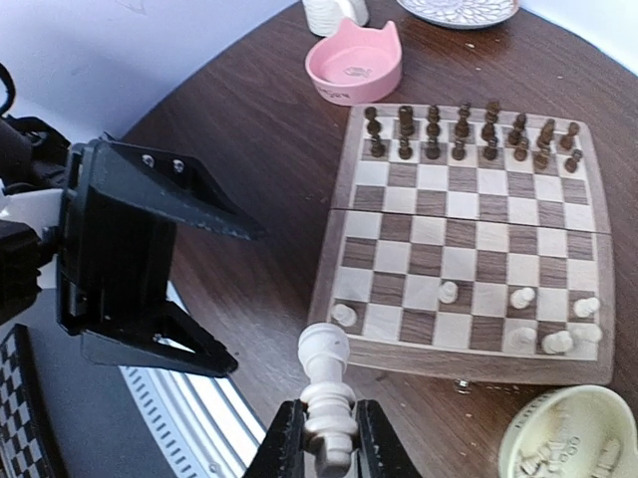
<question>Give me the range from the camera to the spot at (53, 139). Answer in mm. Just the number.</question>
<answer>199</answer>
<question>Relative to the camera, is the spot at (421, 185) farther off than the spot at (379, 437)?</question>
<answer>yes</answer>
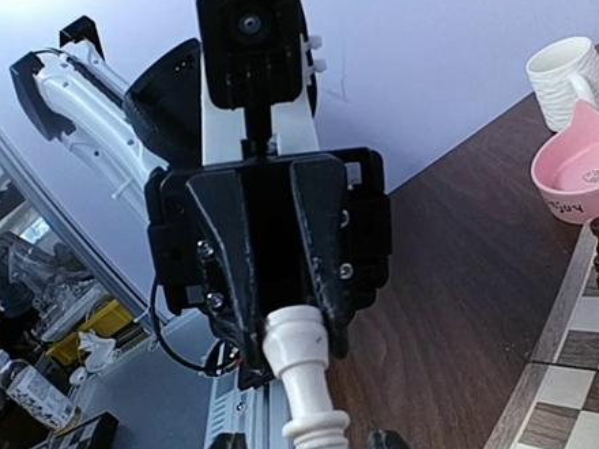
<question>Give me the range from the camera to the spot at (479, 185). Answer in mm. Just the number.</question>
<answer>534</answer>
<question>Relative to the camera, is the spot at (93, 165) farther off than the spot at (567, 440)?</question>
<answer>yes</answer>
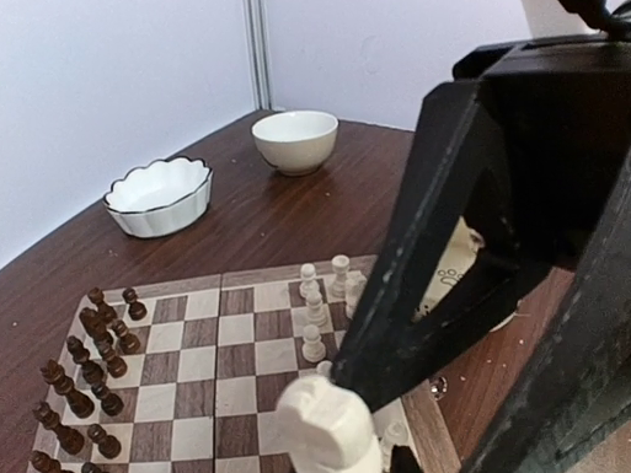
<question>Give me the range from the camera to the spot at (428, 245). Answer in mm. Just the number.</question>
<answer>88</answer>
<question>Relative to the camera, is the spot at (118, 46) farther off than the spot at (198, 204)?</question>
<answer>yes</answer>
